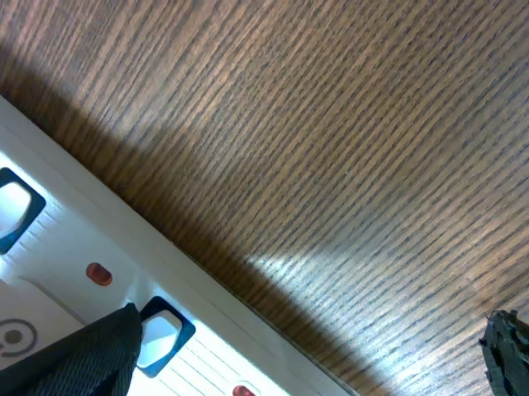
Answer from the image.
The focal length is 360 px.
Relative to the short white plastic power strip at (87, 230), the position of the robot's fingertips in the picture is lower.
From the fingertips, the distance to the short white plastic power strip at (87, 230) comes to 0.068m.
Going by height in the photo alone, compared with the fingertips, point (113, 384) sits lower.
